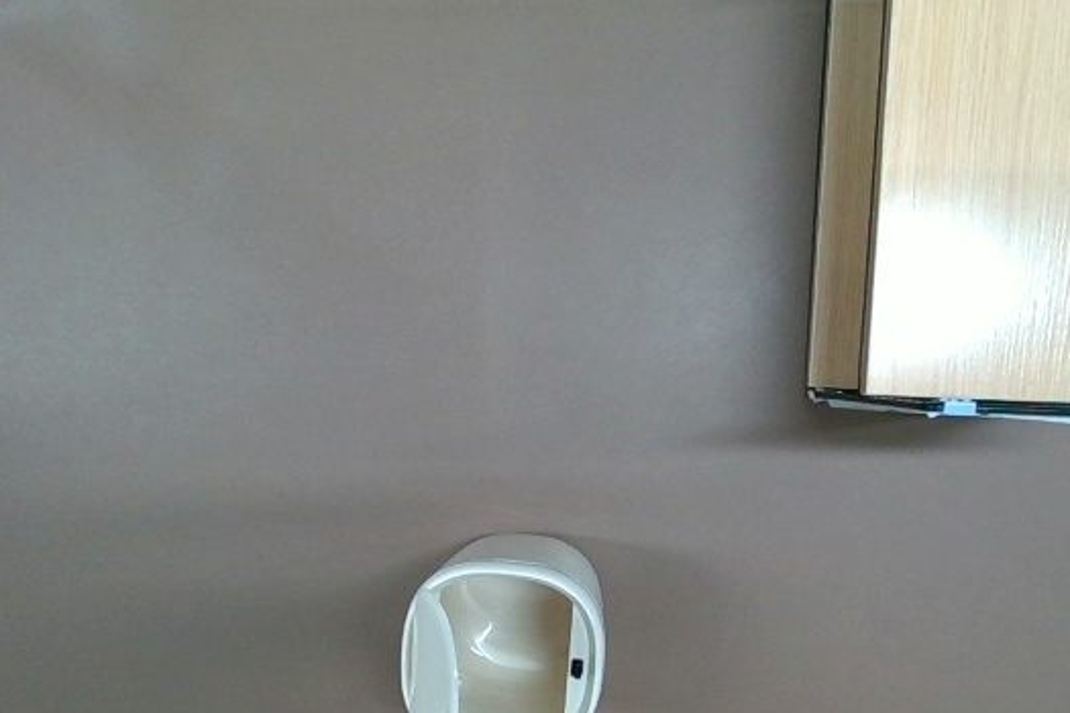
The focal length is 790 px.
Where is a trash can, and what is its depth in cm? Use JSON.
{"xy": [514, 667], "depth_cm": 65.0}
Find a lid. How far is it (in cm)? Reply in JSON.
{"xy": [433, 687], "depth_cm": 51.4}
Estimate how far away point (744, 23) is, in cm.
59.7
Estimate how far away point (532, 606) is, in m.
0.648
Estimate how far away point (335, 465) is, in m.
0.639
